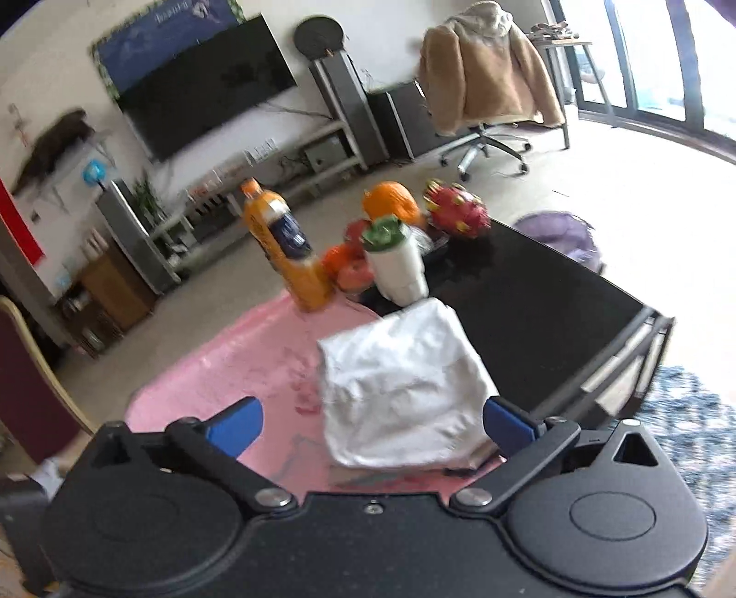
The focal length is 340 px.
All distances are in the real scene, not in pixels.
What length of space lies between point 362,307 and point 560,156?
1767 millimetres

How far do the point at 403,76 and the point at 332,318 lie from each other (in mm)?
2435

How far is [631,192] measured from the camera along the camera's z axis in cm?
119.5

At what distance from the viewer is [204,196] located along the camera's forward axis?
2.026 metres

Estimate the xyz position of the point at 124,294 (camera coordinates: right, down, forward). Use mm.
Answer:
(-1793, -172, 1967)

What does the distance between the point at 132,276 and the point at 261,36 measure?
1950mm

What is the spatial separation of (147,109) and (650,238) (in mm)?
2933

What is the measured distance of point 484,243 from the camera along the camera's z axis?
66.9cm

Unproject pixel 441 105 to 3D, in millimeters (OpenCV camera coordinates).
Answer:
(312, -1009, 1373)

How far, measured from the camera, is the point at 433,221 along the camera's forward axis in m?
0.691

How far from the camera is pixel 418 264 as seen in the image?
0.571m

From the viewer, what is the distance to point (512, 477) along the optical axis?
0.202 feet

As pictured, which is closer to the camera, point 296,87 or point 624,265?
point 624,265

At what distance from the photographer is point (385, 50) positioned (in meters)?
2.034

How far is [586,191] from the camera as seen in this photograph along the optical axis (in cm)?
132.6

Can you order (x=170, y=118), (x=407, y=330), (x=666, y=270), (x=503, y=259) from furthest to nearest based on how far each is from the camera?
1. (x=170, y=118)
2. (x=666, y=270)
3. (x=503, y=259)
4. (x=407, y=330)

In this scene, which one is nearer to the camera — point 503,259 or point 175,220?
point 503,259

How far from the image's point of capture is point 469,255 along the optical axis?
2.166ft

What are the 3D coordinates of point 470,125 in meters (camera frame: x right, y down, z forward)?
(0.457, -0.929, 1.415)

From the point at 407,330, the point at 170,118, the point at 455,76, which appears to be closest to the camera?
the point at 407,330

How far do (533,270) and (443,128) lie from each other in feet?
4.043

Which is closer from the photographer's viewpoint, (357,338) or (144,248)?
(357,338)

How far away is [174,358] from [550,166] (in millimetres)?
2289
